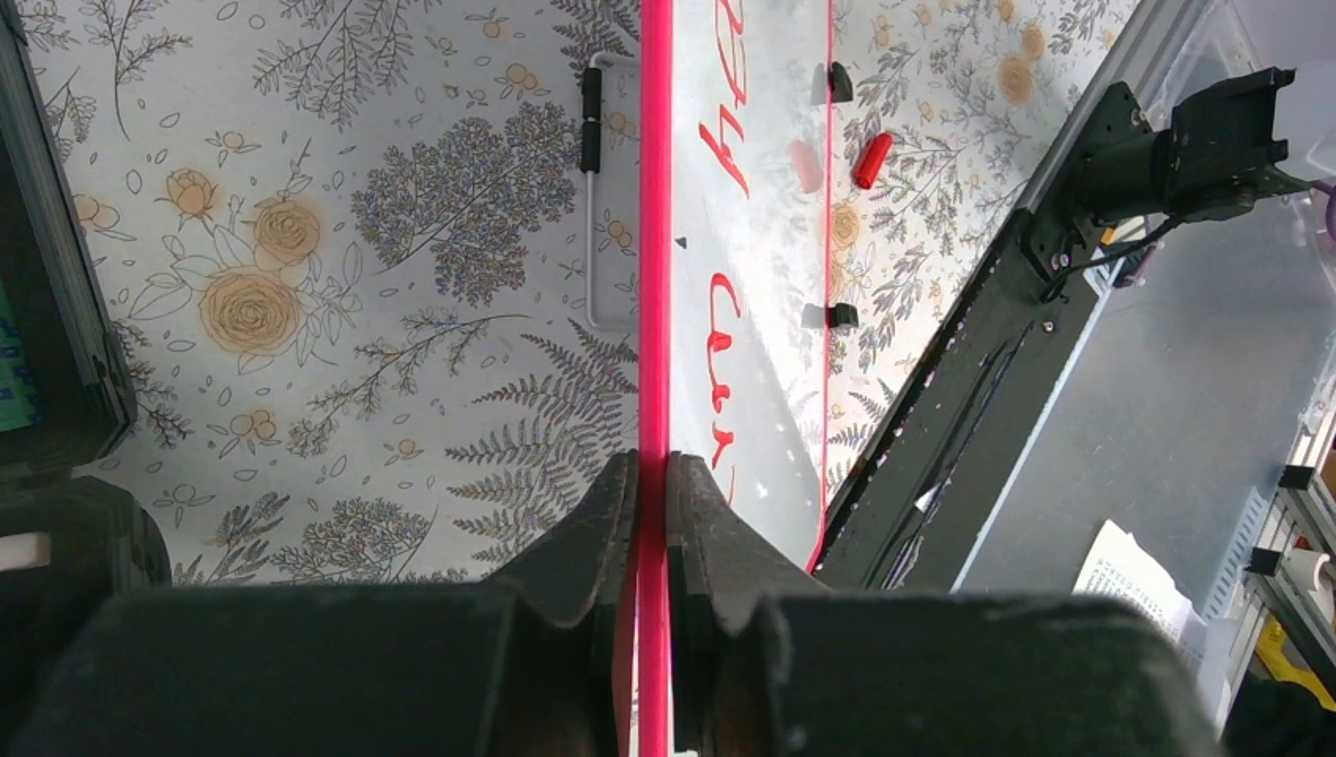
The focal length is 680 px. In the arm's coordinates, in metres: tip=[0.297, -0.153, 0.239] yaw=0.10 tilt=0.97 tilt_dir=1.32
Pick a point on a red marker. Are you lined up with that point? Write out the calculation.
Red marker: pixel (875, 156)
Going straight down, the gripper lands at: (472, 429)
Gap right in the picture ~ 0.265 m
Gap up in the picture ~ 0.180 m
Picture right, in the arm's axes = (cos(yaw), sin(yaw)) = (cos(0.10), sin(0.10)) = (0.995, 0.100)
Picture up, in the arm's axes = (-sin(yaw), cos(yaw)) = (-0.100, 0.995)
Move = gap right * picture right + gap up * picture up = 0.265 * (0.995, 0.100) + 0.180 * (-0.100, 0.995) = (0.246, 0.206) m
Target = tip + move = (0.297, -0.153) + (0.246, 0.206) = (0.543, 0.053) m
Distance to move = sqrt(0.246**2 + 0.206**2) = 0.321 m
Lined up (within 0.02 m)? 0.321 >= 0.02, so no
